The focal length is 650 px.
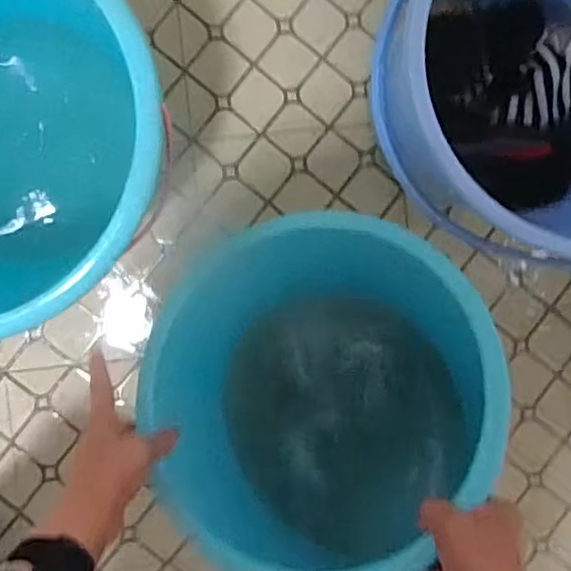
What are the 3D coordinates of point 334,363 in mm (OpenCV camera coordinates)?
(55, 86, 778)

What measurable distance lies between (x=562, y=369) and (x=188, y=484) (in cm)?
59.6

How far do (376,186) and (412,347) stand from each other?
26.7cm

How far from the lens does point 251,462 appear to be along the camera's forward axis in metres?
0.759

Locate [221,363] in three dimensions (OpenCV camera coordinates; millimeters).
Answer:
(-75, 84, 749)

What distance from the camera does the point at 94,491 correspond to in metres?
0.496

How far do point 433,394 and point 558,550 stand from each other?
470mm

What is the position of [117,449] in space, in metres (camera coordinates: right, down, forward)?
(-0.132, 0.124, 0.518)

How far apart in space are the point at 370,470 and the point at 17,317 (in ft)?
1.399

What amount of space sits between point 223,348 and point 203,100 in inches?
14.72

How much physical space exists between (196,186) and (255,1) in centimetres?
28.0

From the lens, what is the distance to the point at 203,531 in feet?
2.388

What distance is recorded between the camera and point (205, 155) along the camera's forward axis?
913 millimetres

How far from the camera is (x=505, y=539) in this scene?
19.31 inches

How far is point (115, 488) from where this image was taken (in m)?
0.497

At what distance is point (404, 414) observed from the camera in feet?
2.541

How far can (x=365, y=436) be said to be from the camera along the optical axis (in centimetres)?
77.8

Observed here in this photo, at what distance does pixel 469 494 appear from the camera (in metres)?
0.538
